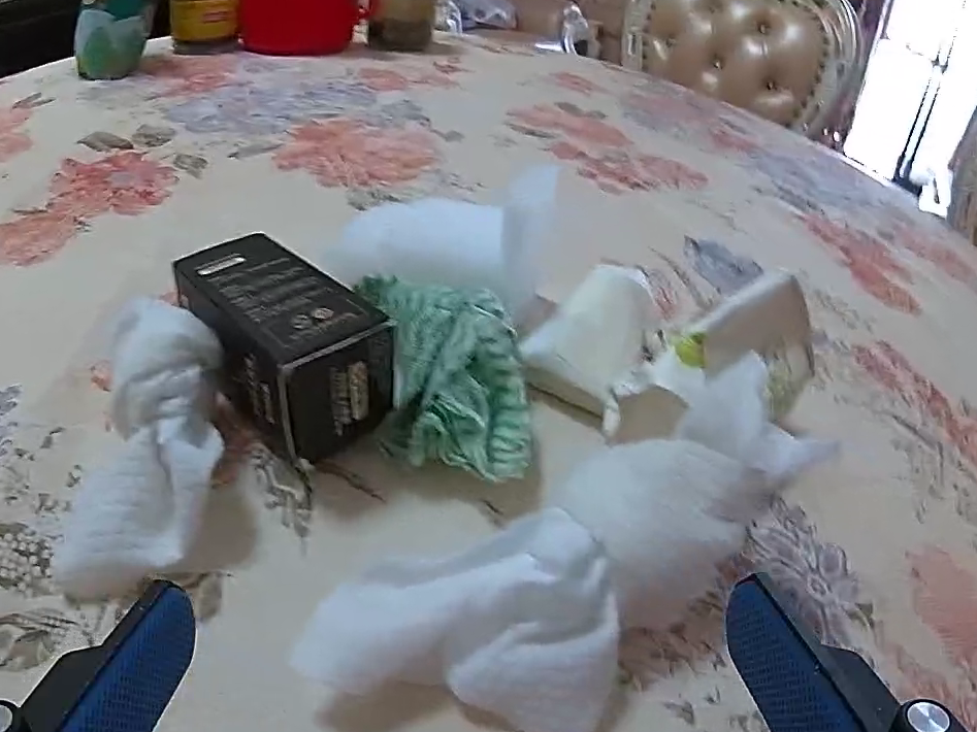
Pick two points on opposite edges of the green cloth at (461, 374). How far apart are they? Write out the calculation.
Physical span ≈ 4.1 cm
Edges: (397, 385), (521, 365)
Span in pixels = √((521 − 397)² + (385 − 365)²) = 126 px
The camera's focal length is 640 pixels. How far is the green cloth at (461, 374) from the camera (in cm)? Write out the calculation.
Distance from the camera = focal length × physical span ÷ span in pixels = 640 × 4.1 ÷ 126 = 20.8 cm
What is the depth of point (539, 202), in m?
0.23
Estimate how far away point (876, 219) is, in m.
0.52
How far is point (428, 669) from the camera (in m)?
0.14
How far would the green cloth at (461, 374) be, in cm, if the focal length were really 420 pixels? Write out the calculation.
Distance from the camera = focal length × physical span ÷ span in pixels = 420 × 4.1 ÷ 126 = 13.7 cm
